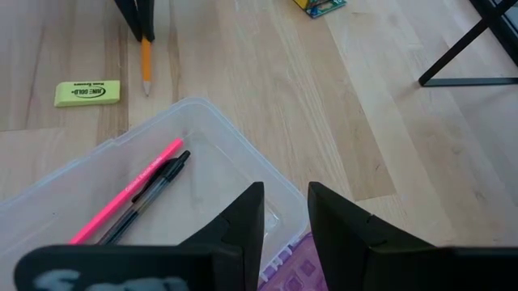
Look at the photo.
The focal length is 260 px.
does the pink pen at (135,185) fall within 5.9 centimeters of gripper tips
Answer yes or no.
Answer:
no
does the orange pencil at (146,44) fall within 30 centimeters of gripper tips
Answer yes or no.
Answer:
yes
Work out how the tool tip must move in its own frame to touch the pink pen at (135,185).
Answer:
10.3 centimeters left, 3.9 centimeters down and 7.6 centimeters forward
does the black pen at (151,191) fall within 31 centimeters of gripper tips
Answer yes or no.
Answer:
yes
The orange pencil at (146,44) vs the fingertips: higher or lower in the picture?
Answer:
higher
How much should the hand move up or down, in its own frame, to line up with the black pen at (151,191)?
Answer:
4.3 centimeters down
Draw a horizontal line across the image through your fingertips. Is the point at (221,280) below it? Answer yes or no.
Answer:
yes
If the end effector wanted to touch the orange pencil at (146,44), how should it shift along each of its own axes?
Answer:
12.0 centimeters left, 5.9 centimeters up and 17.3 centimeters forward
